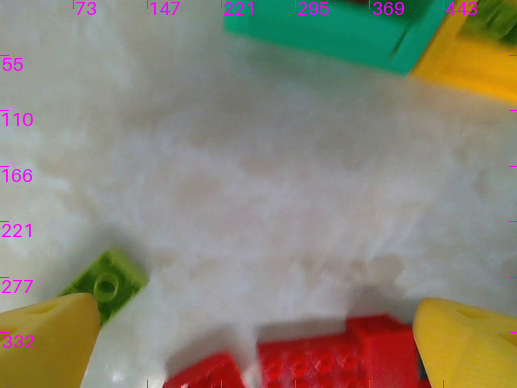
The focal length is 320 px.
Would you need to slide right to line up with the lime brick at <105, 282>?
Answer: no
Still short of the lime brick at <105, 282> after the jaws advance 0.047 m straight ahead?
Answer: yes
